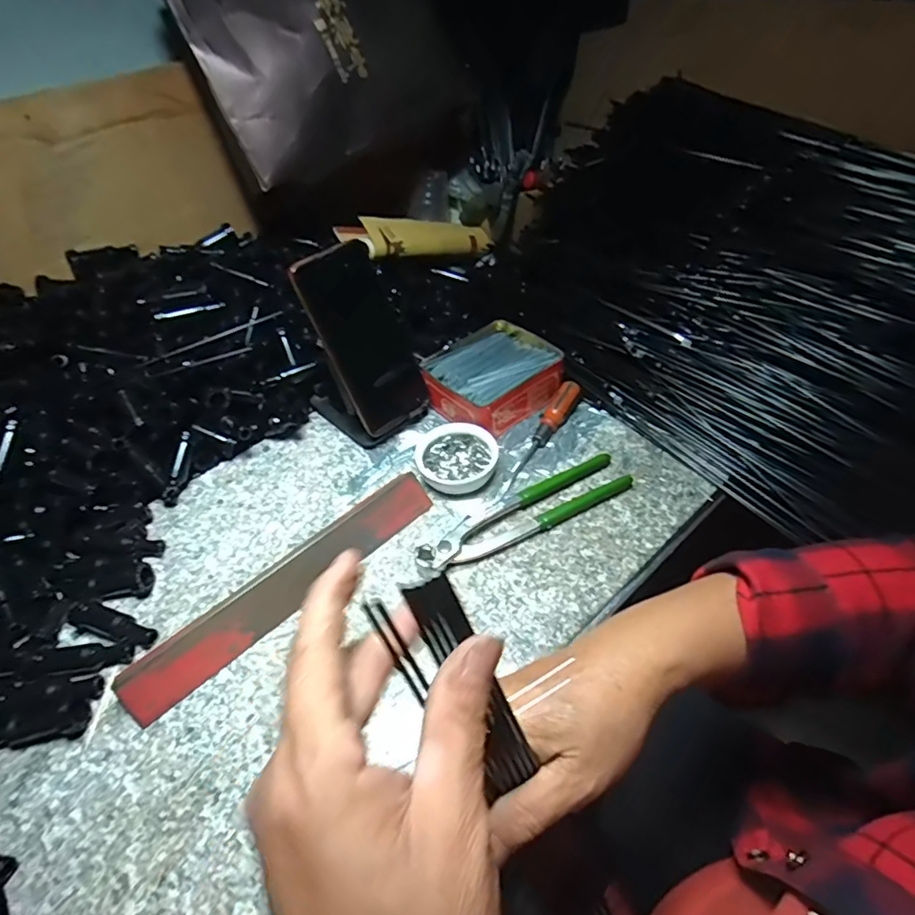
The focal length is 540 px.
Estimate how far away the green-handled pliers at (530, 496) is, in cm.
44.8
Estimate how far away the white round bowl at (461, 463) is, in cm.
48.7
